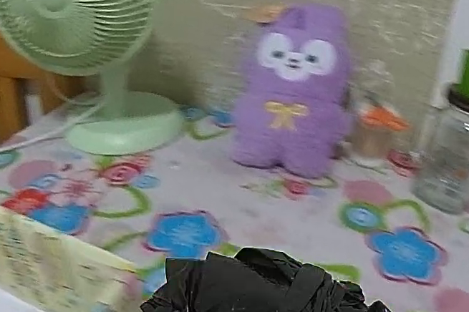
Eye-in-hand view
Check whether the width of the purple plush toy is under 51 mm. no
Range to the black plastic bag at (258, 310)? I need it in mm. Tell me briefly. The black plastic bag at (258, 310) sits about 112 mm away.
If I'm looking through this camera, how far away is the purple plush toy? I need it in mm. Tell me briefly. Estimated at 498 mm.
